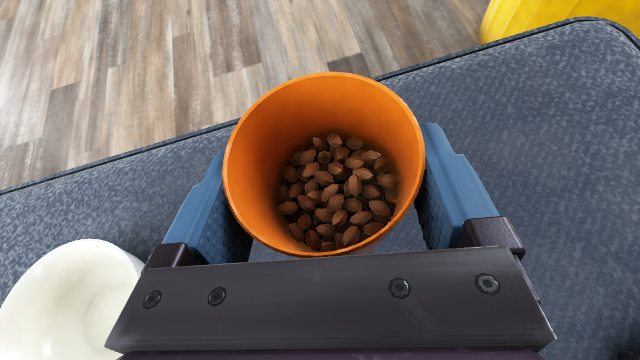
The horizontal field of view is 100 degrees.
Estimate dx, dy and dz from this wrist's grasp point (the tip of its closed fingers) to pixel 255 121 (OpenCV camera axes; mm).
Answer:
(-33, -21, -7)

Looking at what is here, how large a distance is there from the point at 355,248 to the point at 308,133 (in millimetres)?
83

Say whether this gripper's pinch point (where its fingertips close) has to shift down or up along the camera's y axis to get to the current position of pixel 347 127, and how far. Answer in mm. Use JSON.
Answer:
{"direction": "up", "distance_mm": 24}

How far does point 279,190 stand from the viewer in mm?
156

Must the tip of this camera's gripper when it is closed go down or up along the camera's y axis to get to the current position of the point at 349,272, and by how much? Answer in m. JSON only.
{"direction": "down", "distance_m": 0.027}

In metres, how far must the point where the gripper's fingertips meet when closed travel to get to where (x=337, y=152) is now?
0.022

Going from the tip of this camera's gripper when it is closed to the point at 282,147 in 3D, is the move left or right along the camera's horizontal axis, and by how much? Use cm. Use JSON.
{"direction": "left", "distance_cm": 2.4}

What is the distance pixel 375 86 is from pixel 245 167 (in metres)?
0.068

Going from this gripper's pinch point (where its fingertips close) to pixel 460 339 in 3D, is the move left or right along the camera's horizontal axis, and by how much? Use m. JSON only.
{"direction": "right", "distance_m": 0.023}

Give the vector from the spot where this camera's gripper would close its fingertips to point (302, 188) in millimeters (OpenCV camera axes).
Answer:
(-14, 11, 25)

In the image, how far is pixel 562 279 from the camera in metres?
0.199

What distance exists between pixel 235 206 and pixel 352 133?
0.264 ft

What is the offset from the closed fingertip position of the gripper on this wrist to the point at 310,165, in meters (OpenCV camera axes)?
(-0.009, -0.002, 0.019)

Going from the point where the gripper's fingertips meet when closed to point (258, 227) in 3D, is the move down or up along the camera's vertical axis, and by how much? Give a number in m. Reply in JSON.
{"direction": "down", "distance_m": 0.025}

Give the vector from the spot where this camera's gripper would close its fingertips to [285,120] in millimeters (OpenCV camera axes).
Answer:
(-21, -25, 7)

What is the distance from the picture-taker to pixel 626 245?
0.657ft

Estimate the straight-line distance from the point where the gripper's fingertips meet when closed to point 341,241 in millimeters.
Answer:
38

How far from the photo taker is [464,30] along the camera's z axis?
2.806 ft

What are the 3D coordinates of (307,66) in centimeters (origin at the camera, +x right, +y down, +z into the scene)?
(-4.2, -37.9, 90.1)

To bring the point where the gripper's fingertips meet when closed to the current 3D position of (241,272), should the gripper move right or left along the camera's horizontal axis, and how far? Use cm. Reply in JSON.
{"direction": "left", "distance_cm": 2.4}
